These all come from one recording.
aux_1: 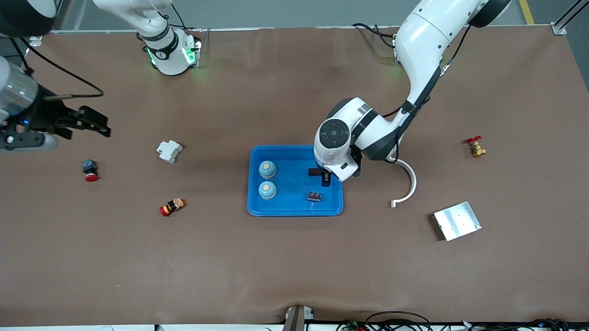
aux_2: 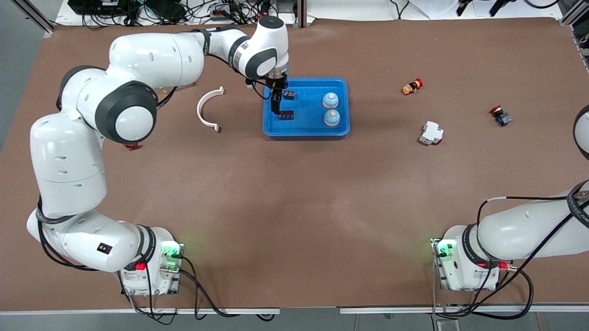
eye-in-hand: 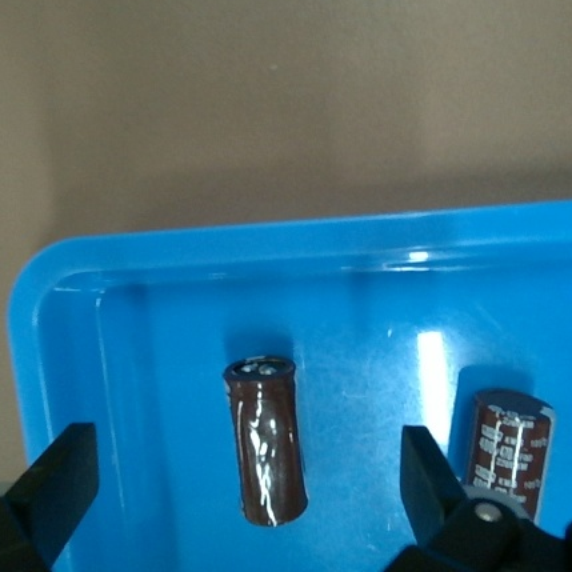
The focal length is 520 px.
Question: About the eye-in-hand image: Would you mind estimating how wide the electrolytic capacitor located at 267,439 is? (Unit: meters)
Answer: 0.025

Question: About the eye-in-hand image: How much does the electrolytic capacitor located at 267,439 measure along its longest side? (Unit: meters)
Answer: 0.067

